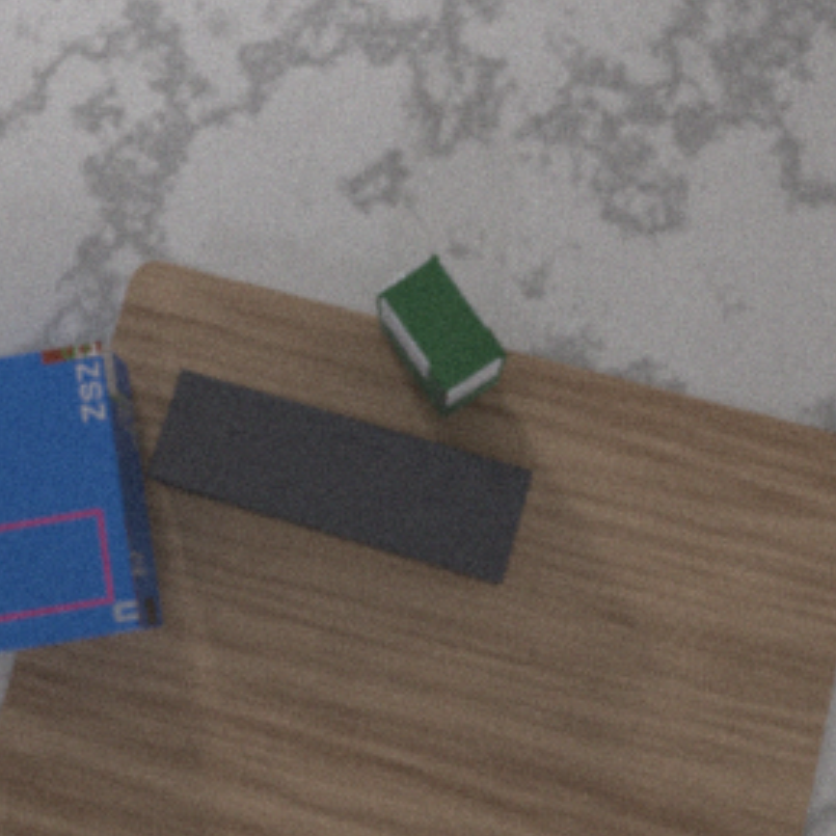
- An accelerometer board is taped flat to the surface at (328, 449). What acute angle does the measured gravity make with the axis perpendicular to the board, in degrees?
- 0°
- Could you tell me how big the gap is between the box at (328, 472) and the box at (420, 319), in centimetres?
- 1.4 centimeters
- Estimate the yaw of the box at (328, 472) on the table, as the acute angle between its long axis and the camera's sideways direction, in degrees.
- 16°
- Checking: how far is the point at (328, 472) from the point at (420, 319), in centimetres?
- 6.2 centimeters
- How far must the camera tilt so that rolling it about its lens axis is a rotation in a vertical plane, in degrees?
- 82°
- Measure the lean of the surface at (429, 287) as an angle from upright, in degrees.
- 90°
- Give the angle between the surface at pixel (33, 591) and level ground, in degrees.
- 0°
